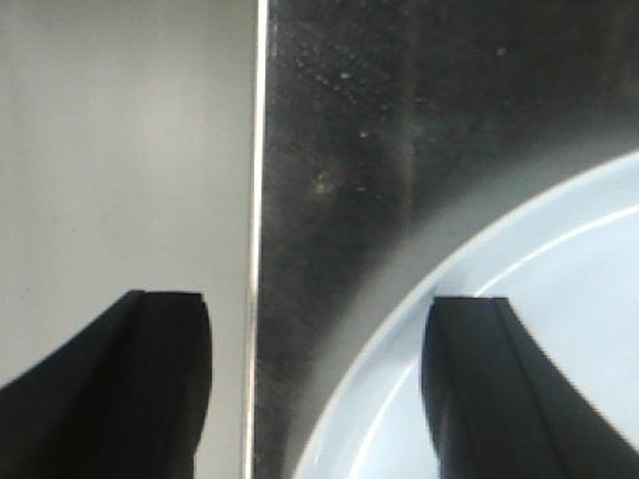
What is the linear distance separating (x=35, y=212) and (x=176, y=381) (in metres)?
0.914

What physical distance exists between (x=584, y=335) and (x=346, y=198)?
0.189 ft

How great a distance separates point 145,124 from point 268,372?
2.690 ft

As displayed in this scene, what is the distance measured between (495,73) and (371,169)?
2.8 centimetres

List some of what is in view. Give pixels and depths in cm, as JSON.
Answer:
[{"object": "grey floor", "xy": [45, 160], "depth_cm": 92.2}]

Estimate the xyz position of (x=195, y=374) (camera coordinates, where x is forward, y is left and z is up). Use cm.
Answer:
(10.6, 1.9, -2.0)

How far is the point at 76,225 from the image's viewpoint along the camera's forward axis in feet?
3.071

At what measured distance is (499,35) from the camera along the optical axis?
12.5 centimetres

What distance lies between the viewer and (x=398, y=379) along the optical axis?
0.143 metres

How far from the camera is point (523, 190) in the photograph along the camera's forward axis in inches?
5.37

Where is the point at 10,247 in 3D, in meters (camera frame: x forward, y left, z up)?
(0.941, 0.423, -0.011)

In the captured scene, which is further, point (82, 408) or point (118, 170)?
point (118, 170)

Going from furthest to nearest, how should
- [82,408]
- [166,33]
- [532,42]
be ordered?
[166,33], [532,42], [82,408]

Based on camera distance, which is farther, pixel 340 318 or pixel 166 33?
pixel 166 33

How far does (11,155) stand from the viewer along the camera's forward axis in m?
0.921

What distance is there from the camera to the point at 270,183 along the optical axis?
0.461ft

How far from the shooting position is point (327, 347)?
0.145m

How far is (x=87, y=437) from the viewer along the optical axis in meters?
0.086
